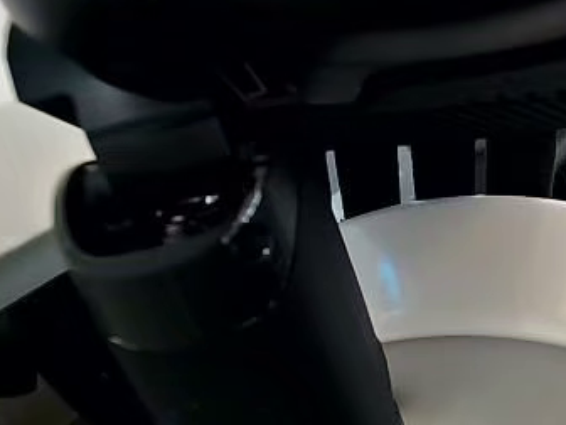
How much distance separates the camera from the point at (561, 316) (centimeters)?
8.5 centimeters.
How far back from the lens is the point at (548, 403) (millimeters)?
92 millimeters.
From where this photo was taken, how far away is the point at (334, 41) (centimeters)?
5.1 centimeters.
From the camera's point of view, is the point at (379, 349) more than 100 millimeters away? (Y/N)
N.
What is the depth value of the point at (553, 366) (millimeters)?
87 millimeters.
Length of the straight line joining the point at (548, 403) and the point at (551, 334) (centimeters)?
1.9 centimeters.
